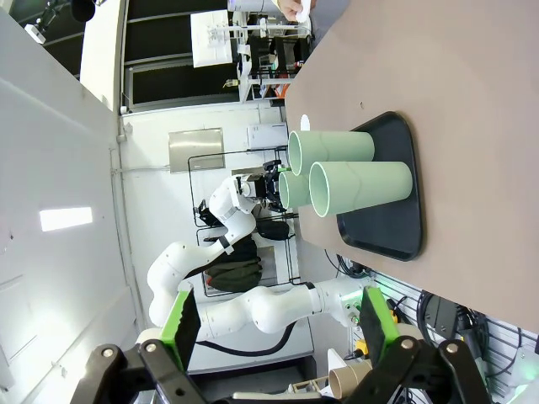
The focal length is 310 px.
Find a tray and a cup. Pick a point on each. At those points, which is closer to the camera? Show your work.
Tray: pixel (388, 229), depth: about 56.9 cm
Cup: pixel (343, 187), depth: about 43.4 cm
Comparison: 43.4 < 56.9
Closer: cup
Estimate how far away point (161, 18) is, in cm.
379.5
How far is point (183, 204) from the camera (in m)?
4.123
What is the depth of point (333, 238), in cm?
86.6
